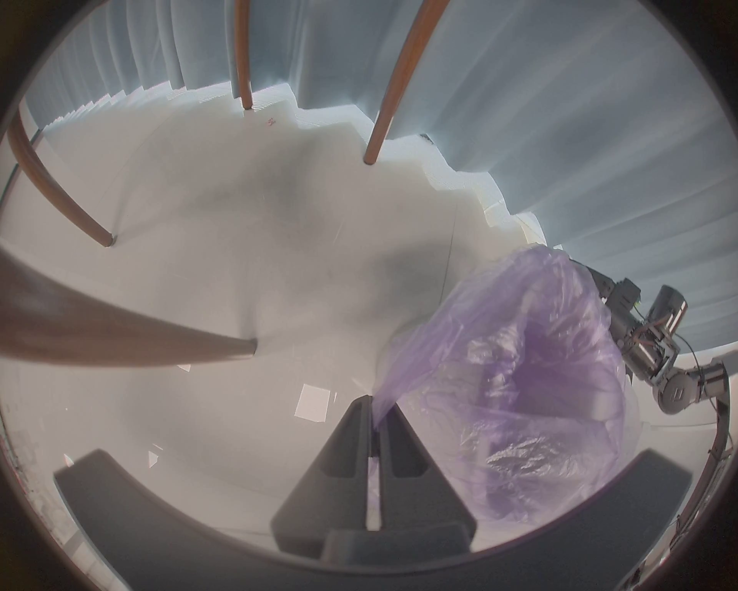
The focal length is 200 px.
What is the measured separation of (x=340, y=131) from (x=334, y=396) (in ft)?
1.801

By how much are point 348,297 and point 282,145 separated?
0.348 meters

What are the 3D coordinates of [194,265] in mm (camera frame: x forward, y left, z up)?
(254, 280, 50)

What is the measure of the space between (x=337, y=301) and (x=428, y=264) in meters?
0.190

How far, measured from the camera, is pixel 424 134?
432 mm

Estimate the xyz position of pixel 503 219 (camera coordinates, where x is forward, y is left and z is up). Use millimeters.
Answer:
(487, -391, 224)

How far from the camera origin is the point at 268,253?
11.60 inches

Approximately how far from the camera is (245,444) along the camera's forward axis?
9.09 inches

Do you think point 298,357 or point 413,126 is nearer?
point 298,357

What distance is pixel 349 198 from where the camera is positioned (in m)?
0.353

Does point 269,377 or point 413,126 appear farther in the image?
point 413,126

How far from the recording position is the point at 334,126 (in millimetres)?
376

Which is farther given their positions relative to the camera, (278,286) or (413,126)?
(413,126)

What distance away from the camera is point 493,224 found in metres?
0.466

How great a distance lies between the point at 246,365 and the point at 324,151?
1.401 ft

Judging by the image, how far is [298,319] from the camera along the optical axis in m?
0.292

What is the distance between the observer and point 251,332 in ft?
0.878

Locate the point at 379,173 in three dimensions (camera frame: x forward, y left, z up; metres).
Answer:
(0.384, -0.024, 0.262)

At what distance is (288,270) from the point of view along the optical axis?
0.983ft

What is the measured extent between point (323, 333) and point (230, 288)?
162mm

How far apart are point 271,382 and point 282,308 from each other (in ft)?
0.371
